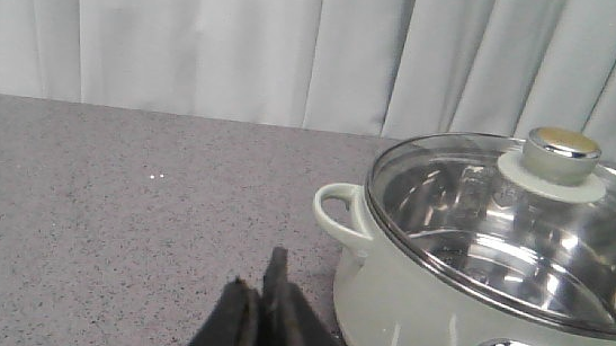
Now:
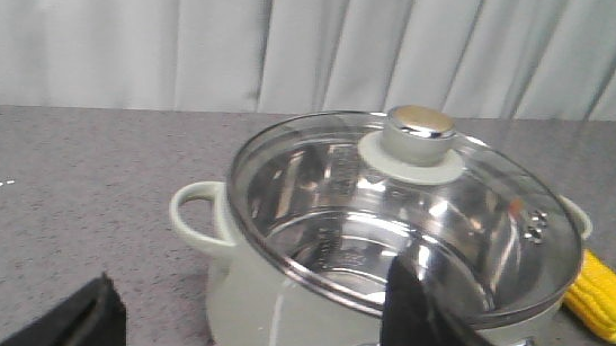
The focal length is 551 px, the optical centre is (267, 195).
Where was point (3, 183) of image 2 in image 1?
[156, 176]
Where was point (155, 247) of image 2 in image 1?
[284, 245]
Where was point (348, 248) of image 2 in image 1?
[473, 268]
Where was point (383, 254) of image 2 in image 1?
[507, 279]
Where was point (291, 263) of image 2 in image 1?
[429, 255]
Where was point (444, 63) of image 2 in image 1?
[577, 103]
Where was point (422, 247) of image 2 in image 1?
[550, 275]
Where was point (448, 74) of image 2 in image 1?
[581, 115]
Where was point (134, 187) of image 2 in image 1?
[266, 191]
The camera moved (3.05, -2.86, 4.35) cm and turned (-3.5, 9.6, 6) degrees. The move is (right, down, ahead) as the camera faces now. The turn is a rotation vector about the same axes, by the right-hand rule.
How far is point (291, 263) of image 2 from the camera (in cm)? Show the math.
Match in image 1: (429, 255)
Lens distortion: small
With the camera's turn undone = (429, 255) rotated by (3.5, -9.6, -6) degrees = (336, 208)
Shift in y = 208 − 263 = -55 px
Pixels from centre = 208 − 195 = 13 px
Depth = (focal length × move down − pixels from centre × move ahead) ÷ shift = (551 × (-2.86) − 13 × 4.35) ÷ (-55) = (-1575.86 − 56.55) ÷ (-55) = -1632.41 ÷ (-55) = 29.7 cm
